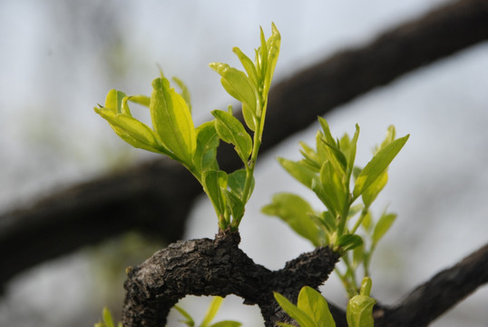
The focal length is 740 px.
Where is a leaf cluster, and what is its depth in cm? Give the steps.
Position in the image: (209, 133)
Endpoints: (125, 141), (265, 112)
Size in pixels = √((265 - 125)² + (141 - 112)²) = 143 px
Real size ≈ 4.7 cm
Distance from the camera = focal length × real size / size in pixels = 740 × 4.7 / 143 = 24.3 cm
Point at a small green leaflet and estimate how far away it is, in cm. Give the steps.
Position in the image: (172, 120)
Endpoints: (156, 78), (189, 164)
Size in pixels = √((189 - 156)² + (164 - 78)²) = 92 px
Real size ≈ 3.0 cm
Distance from the camera = focal length × real size / size in pixels = 740 × 3.0 / 92 = 24.1 cm
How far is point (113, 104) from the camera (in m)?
0.25
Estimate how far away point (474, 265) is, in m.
0.29
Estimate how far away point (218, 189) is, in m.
0.24
